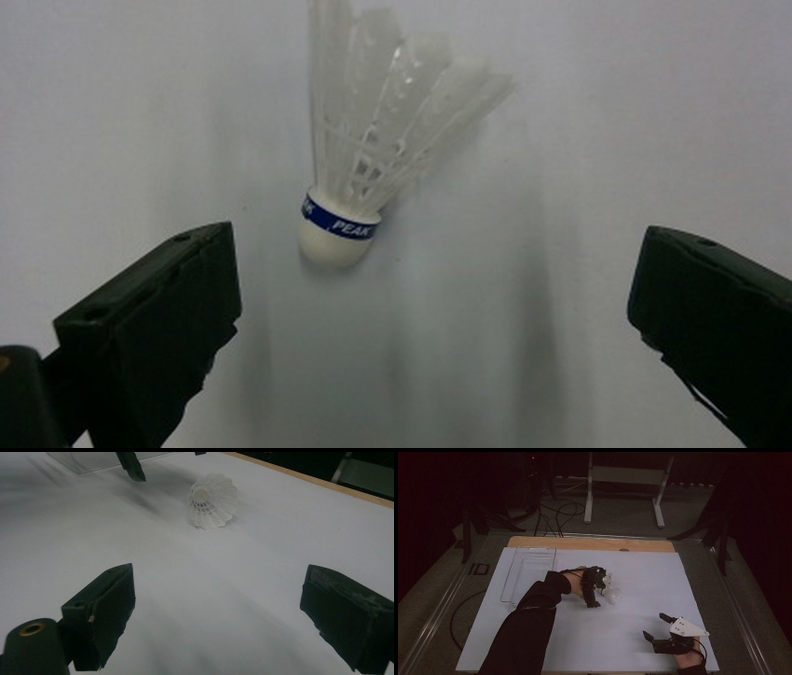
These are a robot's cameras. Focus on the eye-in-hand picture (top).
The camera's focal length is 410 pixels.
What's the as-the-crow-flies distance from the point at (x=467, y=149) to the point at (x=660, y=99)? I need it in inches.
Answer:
About 2.5 inches.
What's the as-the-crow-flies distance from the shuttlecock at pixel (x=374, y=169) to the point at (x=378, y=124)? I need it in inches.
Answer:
About 0.5 inches.
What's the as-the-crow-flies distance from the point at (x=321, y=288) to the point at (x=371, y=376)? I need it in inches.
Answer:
About 1.4 inches.
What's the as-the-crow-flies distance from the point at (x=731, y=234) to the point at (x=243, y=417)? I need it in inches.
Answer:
About 7.1 inches.
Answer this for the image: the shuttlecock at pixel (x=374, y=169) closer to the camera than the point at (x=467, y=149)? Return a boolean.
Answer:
True
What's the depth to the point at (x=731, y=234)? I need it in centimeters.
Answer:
About 12.8 centimeters.
